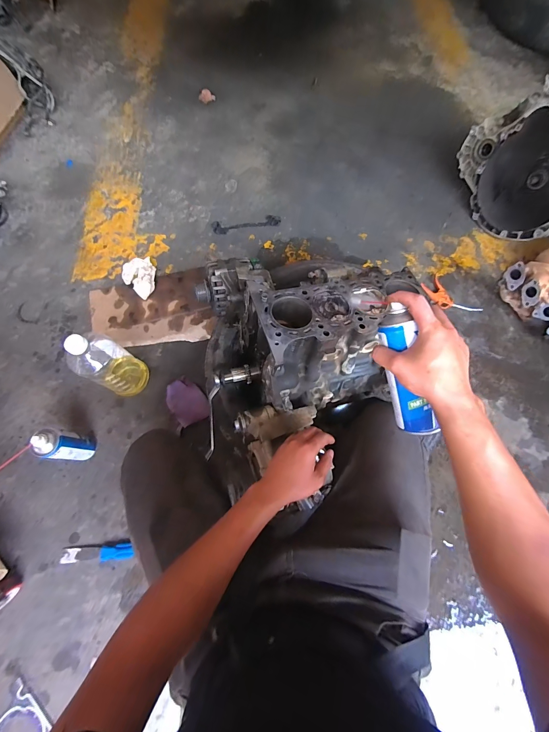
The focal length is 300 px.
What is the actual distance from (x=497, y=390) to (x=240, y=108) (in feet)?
4.917

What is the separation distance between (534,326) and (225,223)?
110.0 cm

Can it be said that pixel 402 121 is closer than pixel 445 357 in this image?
No

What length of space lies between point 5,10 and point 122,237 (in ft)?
4.553

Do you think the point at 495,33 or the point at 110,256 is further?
the point at 495,33

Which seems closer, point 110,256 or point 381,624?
point 381,624

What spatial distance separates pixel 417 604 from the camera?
1.434ft

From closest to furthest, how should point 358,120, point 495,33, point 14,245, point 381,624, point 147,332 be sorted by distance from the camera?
1. point 381,624
2. point 147,332
3. point 14,245
4. point 358,120
5. point 495,33

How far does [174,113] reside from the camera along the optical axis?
129.6cm

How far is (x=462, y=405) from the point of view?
13.12 inches

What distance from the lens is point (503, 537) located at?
29.9cm

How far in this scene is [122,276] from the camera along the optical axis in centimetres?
100.0

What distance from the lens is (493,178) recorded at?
1068 millimetres

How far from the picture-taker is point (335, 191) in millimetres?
1155

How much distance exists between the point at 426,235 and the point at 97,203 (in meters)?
1.217

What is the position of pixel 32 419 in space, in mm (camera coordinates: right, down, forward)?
(-681, 151, 843)

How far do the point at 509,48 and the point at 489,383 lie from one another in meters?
1.932

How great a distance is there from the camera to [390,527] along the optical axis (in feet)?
1.539

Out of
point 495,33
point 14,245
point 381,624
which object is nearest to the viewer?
point 381,624

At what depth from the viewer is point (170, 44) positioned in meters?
1.426

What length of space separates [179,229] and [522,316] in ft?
3.972

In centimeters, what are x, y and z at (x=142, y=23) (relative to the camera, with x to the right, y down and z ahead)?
(-63.5, -165.1, 144.6)

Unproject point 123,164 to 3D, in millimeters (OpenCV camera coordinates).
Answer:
(-599, -799, 1188)
